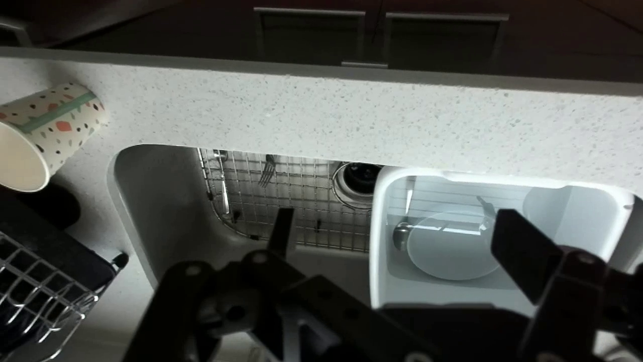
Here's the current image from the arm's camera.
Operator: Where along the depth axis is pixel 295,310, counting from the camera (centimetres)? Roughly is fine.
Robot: Around 9 centimetres.
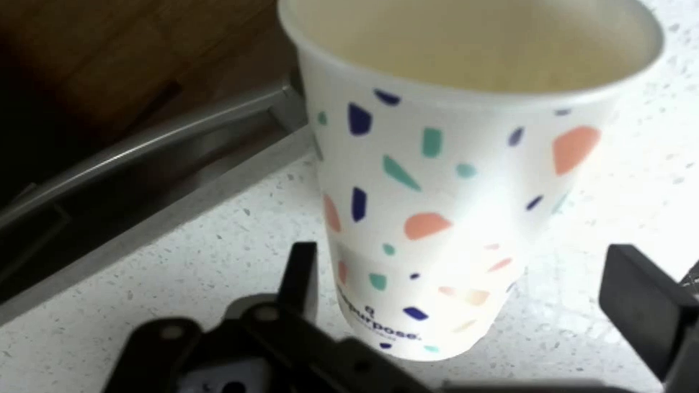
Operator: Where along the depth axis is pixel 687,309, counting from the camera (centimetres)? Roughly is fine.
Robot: Around 12 centimetres.
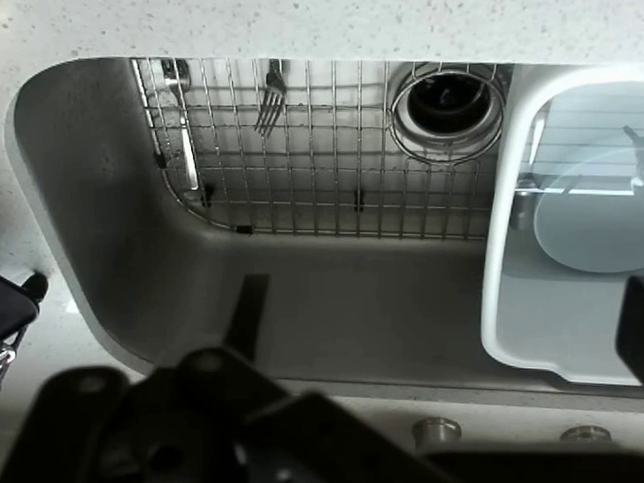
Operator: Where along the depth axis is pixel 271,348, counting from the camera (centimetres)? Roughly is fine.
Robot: Around 74 centimetres.
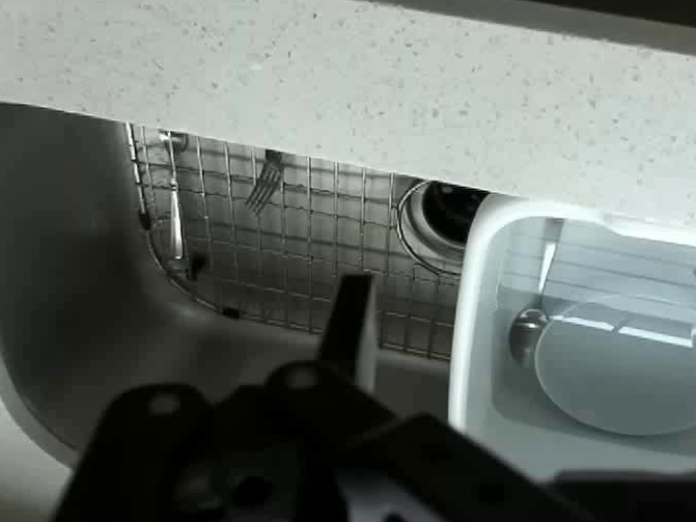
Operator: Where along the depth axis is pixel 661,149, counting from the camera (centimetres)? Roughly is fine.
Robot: Around 37 centimetres.
